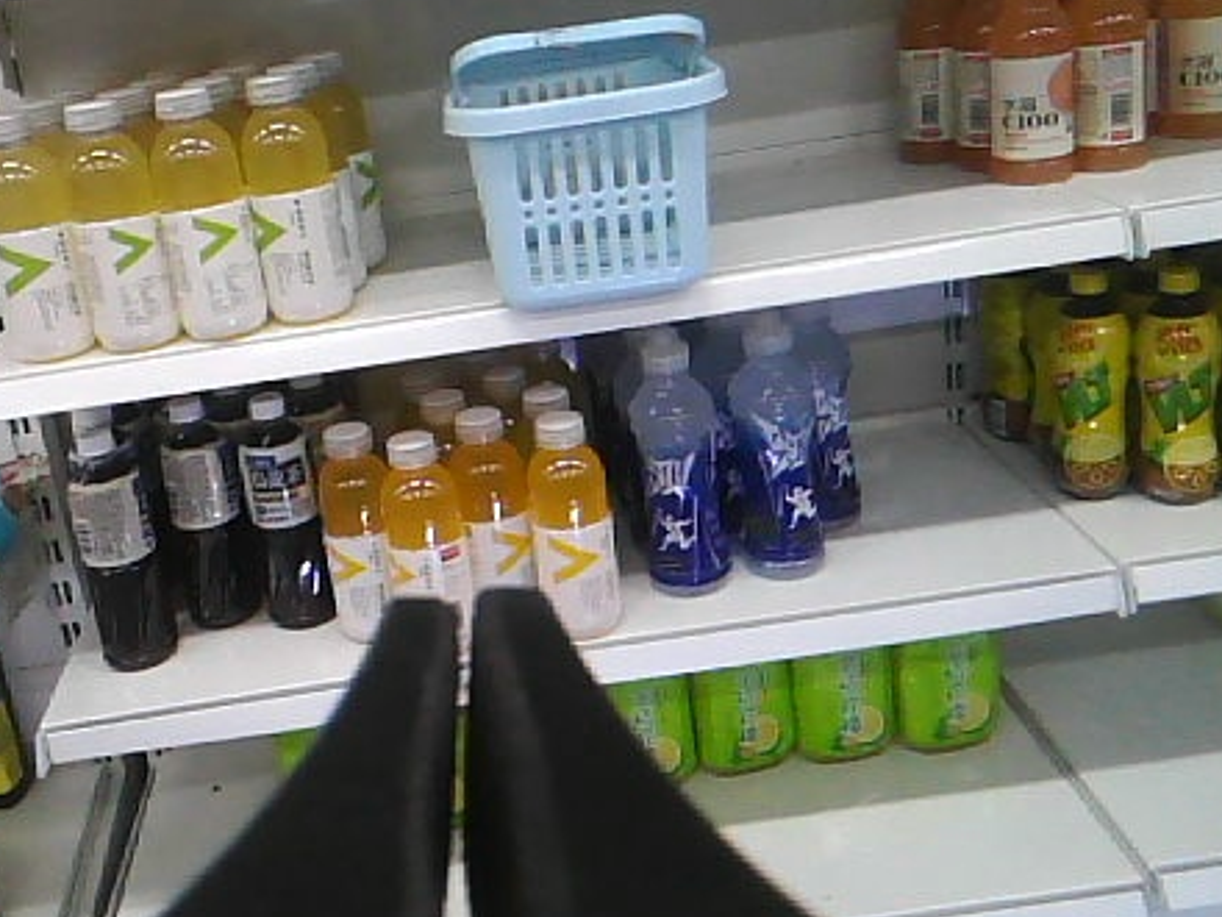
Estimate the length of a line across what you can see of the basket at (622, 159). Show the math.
Real size ≈ 15.8 cm
Edge pixels: (477, 178), (703, 149)
Apparent size = √((703 − 477)² + (178 − 149)²) = 228 px
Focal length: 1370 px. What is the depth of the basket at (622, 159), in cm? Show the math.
Depth = focal length × real size / apparent size = 1370 × 15.8 / 228 = 94.9 cm
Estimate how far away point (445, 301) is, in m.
1.044
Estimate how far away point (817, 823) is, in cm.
125.4
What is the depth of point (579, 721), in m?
0.092
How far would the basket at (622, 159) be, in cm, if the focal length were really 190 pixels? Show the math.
Depth = focal length × real size / apparent size = 190 × 15.8 / 228 = 13.2 cm
